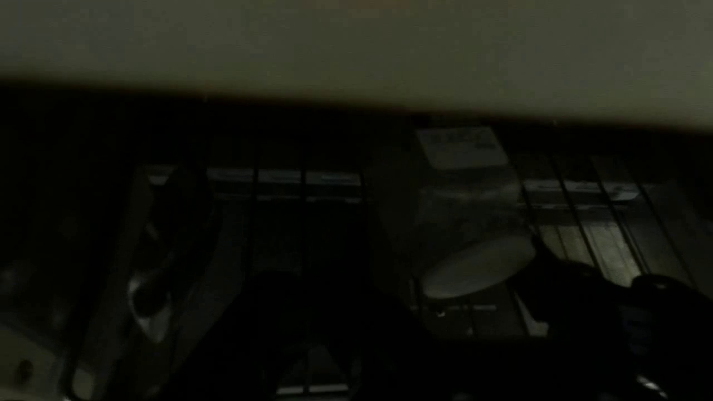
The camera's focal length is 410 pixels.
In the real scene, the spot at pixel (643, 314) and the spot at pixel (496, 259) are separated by four centimetres, point to point.
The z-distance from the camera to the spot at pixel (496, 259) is fourteen centimetres.
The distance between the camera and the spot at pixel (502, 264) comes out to fourteen centimetres.
